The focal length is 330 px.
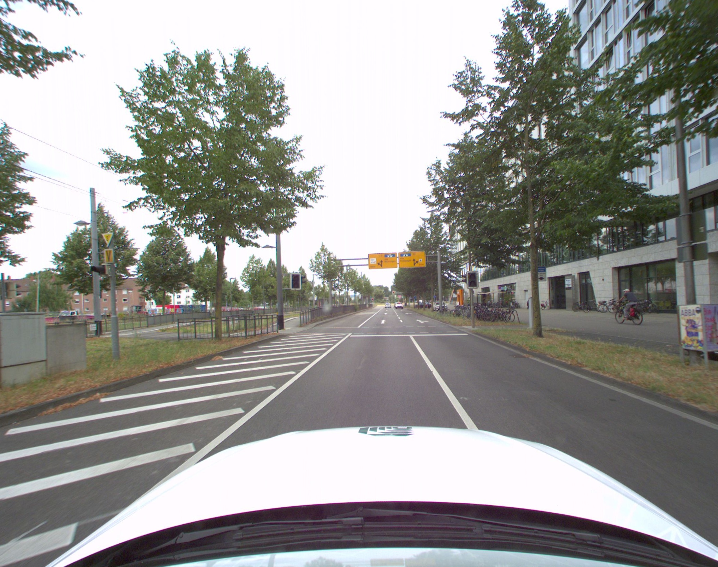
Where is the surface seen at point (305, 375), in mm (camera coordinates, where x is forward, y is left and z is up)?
(7044, 1126, -1975)

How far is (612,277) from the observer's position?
84.4 feet

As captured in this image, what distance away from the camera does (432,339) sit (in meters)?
13.5

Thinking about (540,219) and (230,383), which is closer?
(230,383)

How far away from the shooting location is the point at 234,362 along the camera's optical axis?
8.83 metres

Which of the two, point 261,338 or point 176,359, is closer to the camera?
point 176,359

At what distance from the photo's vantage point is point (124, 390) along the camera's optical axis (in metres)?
6.17

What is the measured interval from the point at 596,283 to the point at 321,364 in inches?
1164

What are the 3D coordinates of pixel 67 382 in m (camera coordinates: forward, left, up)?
(6.36, 5.36, -1.83)

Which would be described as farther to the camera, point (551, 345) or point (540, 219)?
point (540, 219)

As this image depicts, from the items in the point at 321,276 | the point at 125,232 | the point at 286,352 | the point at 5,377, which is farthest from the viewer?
the point at 125,232

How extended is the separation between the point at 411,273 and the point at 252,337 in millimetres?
36255

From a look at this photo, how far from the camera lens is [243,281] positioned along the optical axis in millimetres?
42896

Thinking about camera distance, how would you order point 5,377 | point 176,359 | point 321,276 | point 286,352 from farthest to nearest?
point 321,276
point 286,352
point 176,359
point 5,377

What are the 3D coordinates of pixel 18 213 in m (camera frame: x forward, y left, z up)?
(15.78, 14.94, 2.99)

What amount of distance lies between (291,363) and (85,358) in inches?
182

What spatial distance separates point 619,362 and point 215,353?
10141 millimetres

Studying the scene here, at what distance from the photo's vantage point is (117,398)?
5615mm

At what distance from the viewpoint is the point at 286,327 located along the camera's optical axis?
2157 centimetres

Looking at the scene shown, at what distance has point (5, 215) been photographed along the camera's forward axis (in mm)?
15553

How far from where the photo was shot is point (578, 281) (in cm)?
3056

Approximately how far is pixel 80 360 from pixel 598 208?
44.4 ft

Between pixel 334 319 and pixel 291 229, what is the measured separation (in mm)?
18789
